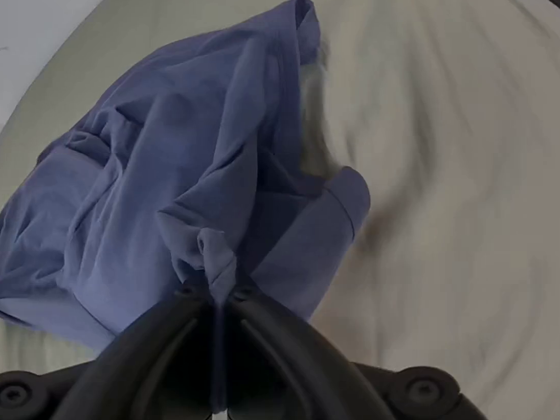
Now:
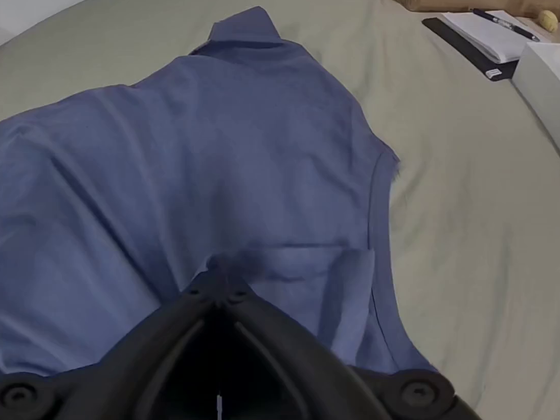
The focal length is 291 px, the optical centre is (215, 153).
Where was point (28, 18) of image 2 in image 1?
[7, 103]
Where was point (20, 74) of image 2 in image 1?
[10, 187]
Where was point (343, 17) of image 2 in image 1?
out of view
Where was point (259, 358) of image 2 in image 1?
on the gripper
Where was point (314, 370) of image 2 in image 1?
on the gripper
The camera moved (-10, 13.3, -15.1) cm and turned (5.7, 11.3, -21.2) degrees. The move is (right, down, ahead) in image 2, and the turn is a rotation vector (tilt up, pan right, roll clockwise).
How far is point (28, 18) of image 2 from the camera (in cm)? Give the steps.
Same point in image 1: (7, 103)
Lens distortion: too large to triangulate
Estimated depth ≈ 95.4 cm
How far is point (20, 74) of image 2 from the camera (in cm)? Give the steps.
Same point in image 1: (10, 187)
Lens distortion: too large to triangulate
Estimated depth ≈ 62.6 cm
